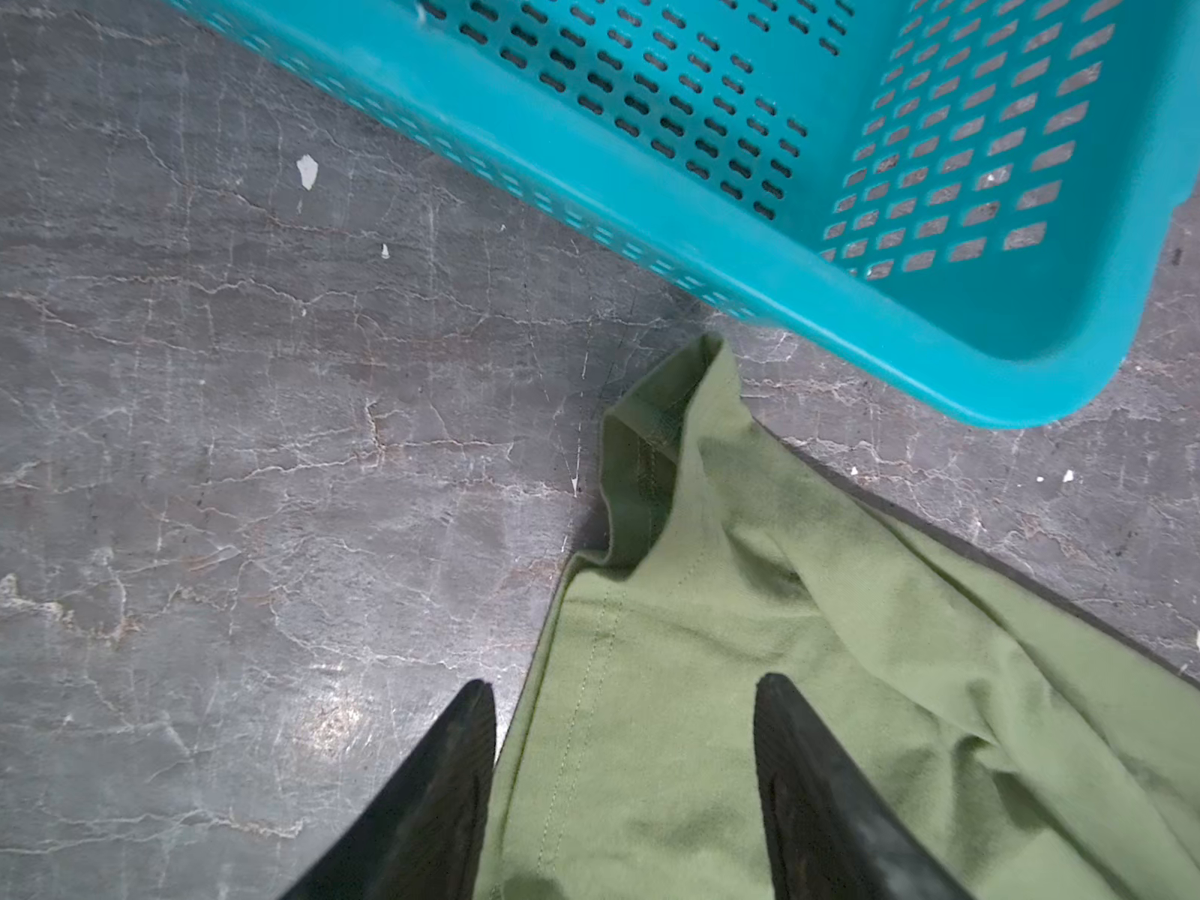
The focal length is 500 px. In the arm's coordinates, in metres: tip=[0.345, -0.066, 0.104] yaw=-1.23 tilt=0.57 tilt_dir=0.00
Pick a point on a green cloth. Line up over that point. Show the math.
Green cloth: pixel (1064, 770)
Spot straight below the gripper: (567, 602)
Offset right in the picture ≈ 0.214 m
Offset up in the picture ≈ -0.076 m
Picture right, in the arm's axes = (cos(yaw), sin(yaw)) = (cos(-1.23), sin(-1.23)) = (0.334, -0.942)
Picture up, in the arm's axes = (-sin(yaw), cos(yaw)) = (0.942, 0.334)
Move = offset right * picture right + offset up * picture up = 0.214 * (0.334, -0.942) + (-0.076) * (0.942, 0.334) = (0.000, -0.227) m
Goal = tip + move = (0.345, -0.066) + (0.000, -0.227) = (0.345, -0.293) m
Distance to move = sqrt(0.000^2 + (-0.227)^2) = 0.227 m
Lined up before moving (within 0.02 m)? 0.227 >= 0.02, so no
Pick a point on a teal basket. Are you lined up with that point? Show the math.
Teal basket: pixel (904, 176)
Spot straight below the gripper: (567, 602)
Offset right in the picture ≈ 0.106 m
Offset up in the picture ≈ 0.135 m
Picture right, in the arm's axes = (cos(yaw), sin(yaw)) = (cos(-1.23), sin(-1.23)) = (0.334, -0.942)
Picture up, in the arm's axes = (-sin(yaw), cos(yaw)) = (0.942, 0.334)
Move = offset right * picture right + offset up * picture up = 0.106 * (0.334, -0.942) + 0.135 * (0.942, 0.334) = (0.163, -0.055) m
Goal = tip + move = (0.345, -0.066) + (0.163, -0.055) = (0.508, -0.121) m
Distance to move = sqrt(0.163^2 + (-0.055)^2) = 0.172 m
Lined up (within 0.02 m)? 0.172 >= 0.02, so no
